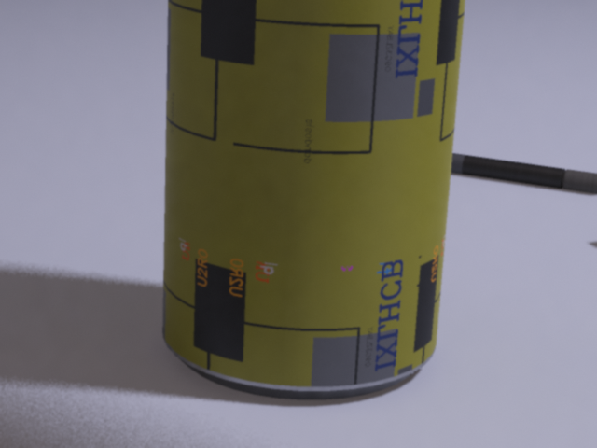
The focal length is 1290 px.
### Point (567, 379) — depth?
30.5 cm

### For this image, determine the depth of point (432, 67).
27.2 cm

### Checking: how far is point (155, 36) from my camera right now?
75.1 cm

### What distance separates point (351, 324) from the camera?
27.9 cm

